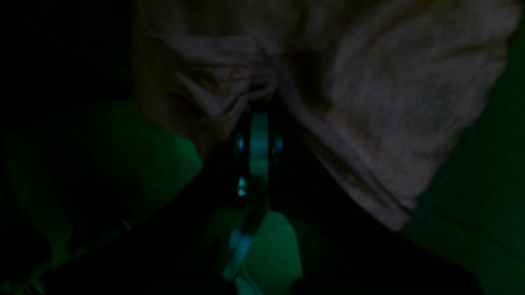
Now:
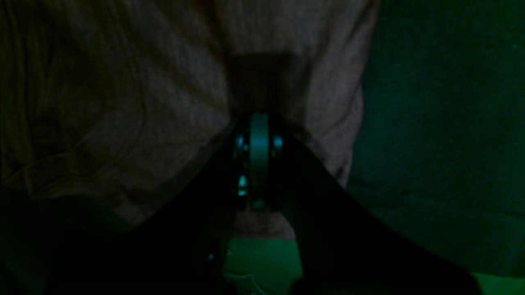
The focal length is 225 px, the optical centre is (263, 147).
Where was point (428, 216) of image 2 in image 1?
[492, 265]
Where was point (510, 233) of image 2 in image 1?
out of view
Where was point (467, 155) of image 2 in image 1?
out of view
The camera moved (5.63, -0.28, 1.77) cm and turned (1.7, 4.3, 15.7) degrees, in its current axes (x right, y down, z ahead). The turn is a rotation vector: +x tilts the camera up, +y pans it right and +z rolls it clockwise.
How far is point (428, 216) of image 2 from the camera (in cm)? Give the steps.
Match in image 1: (492, 265)
Lens distortion: too large to triangulate
Depth ~ 14.5 cm
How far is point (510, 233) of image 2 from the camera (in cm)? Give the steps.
Match in image 1: out of view, so can't triangulate
Depth ~ 14.2 cm
